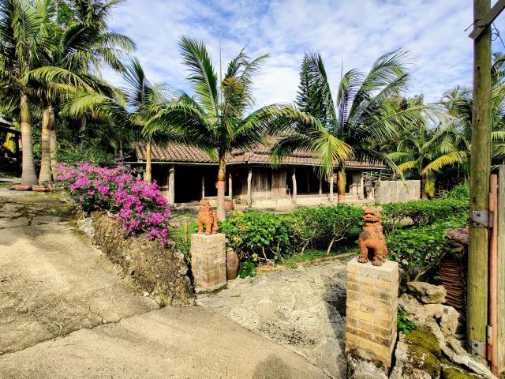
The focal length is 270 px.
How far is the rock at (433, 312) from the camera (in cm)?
297.3
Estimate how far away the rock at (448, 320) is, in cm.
290.8
